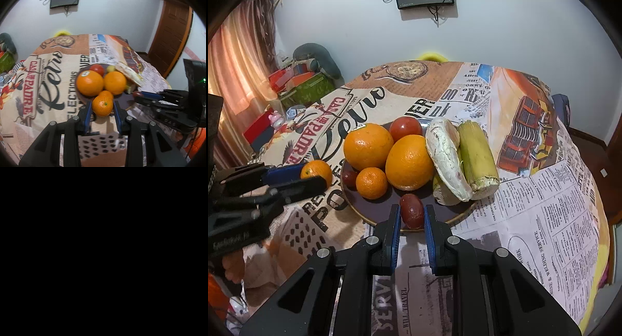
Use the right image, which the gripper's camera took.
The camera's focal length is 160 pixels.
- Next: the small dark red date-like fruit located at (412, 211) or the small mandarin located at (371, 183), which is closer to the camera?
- The small dark red date-like fruit.
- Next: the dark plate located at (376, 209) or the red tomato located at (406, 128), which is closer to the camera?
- The dark plate.
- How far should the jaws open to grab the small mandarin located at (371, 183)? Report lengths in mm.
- Roughly 38 millimeters.
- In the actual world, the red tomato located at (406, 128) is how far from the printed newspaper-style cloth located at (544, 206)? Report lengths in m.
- Roughly 0.215 meters.
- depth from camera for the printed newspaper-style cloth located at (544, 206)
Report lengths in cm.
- Roughly 14.4 centimeters.
